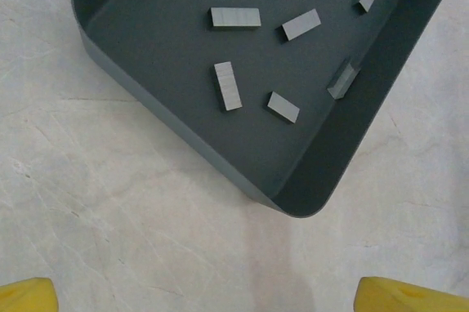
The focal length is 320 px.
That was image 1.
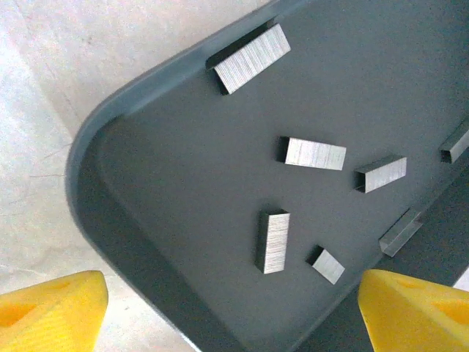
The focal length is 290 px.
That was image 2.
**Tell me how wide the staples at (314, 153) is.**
around 1.2 centimeters

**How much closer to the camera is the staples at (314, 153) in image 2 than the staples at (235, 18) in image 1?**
7.2 centimeters

